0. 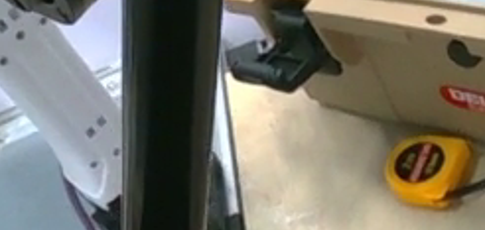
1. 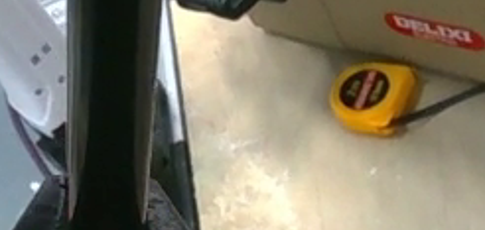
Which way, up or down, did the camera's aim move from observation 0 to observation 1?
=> down
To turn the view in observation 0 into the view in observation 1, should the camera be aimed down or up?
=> down
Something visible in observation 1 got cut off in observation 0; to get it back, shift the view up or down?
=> down
